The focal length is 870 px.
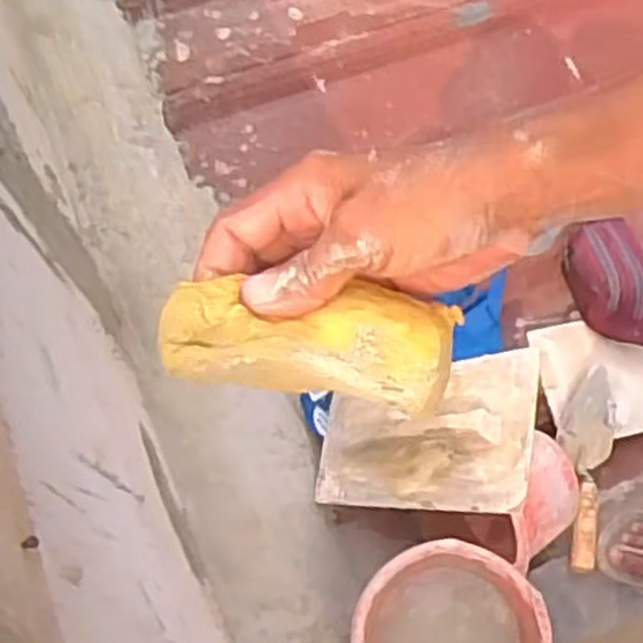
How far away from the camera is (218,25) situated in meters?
1.62

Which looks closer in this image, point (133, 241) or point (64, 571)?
point (64, 571)

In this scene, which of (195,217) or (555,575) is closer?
(555,575)

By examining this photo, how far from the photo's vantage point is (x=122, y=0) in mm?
1581

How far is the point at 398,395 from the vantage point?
35.5 cm

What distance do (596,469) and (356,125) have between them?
2.339 feet

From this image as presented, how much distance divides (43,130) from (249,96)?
13.93 inches

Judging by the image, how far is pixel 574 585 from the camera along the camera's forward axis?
47.19 inches

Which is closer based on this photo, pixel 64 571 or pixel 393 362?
pixel 393 362

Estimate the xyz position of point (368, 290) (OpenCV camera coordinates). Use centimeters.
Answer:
(2.0, -1.3, 37.0)

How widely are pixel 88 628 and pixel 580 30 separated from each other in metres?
1.41

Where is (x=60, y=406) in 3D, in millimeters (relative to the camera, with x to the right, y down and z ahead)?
(-207, 68, 703)

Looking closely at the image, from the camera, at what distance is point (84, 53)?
1502 mm

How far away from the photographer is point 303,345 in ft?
1.18

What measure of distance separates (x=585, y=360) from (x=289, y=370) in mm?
1066

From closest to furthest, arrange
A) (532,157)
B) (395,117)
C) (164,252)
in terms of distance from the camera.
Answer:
(532,157), (164,252), (395,117)

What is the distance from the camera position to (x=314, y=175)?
36.5 cm

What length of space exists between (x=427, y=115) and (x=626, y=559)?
2.697ft

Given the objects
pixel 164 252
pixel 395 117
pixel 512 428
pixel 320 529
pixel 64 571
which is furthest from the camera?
pixel 395 117

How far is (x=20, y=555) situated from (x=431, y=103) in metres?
1.31

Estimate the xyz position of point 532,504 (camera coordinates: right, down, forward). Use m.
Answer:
(0.287, 0.248, 1.156)

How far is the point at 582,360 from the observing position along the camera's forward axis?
1339 mm

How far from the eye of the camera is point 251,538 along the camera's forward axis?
3.884ft
